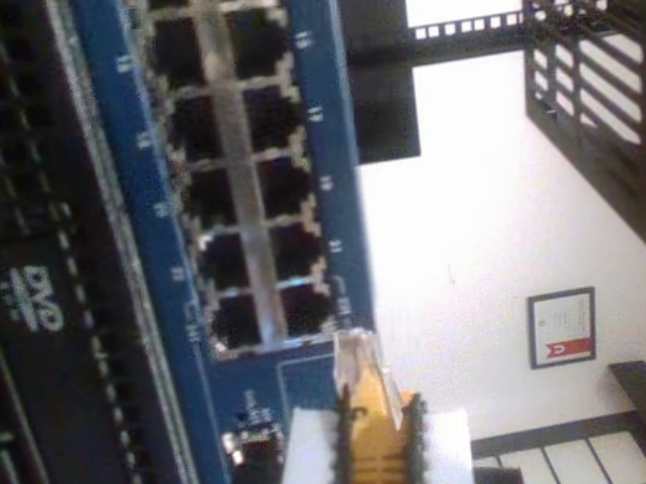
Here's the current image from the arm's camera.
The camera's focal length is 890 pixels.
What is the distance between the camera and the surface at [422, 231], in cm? The surface at [422, 231] sits about 421.9 centimeters away.
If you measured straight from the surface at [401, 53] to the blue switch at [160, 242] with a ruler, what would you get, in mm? About 781 millimeters apart.
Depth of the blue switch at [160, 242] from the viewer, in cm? Roughly 17.7 centimeters.
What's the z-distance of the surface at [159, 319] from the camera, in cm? Somewhere near 18.5 centimeters.
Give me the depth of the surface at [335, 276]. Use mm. It's about 186 millimeters away.
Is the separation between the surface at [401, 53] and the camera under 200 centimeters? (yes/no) yes
